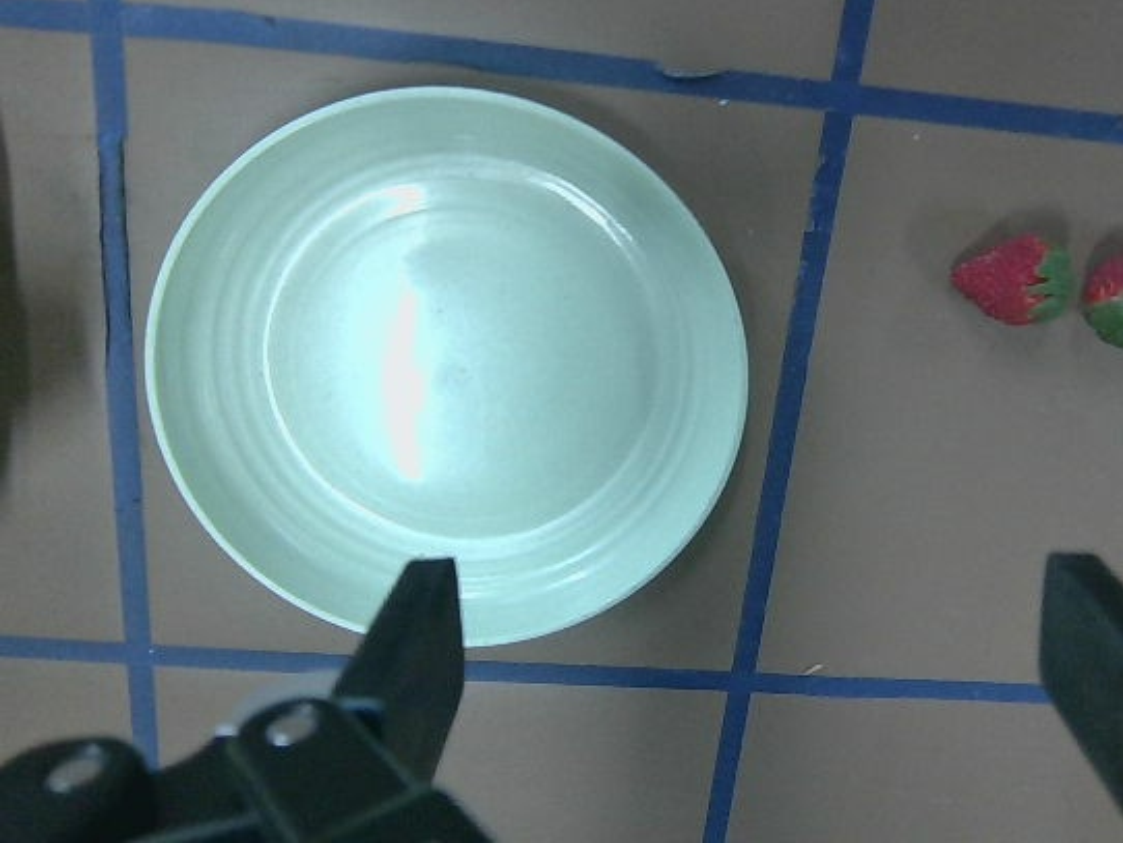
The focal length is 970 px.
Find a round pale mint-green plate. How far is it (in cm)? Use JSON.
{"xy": [444, 326], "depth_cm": 33.5}
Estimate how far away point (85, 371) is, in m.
0.339
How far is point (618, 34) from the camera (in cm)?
31.5
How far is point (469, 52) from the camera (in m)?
0.314
